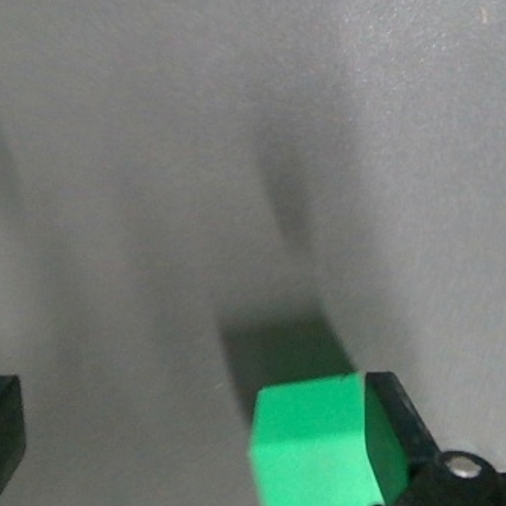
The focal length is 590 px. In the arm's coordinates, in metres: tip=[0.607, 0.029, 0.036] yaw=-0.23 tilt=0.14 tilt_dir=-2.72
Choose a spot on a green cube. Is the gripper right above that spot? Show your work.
Green cube: pixel (319, 458)
Where the gripper would land: (214, 355)
Offset right in the image: about 0.034 m
Offset up in the image: about -0.014 m
Image right, in the arm's axes = (cos(yaw), sin(yaw)) = (cos(-0.23), sin(-0.23)) = (0.974, -0.228)
Image up, in the arm's axes = (-sin(yaw), cos(yaw)) = (0.228, 0.974)
Move = offset right * image right + offset up * image up = 0.034 * (0.974, -0.228) + (-0.014) * (0.228, 0.974) = (0.030, -0.021) m
New position = tip + move = (0.607, 0.029) + (0.030, -0.021) = (0.637, 0.008) m
Length of the move = sqrt(0.030^2 + (-0.021)^2) = 0.037 m
Lined up (within 0.02 m)? 0.037 >= 0.02, so no
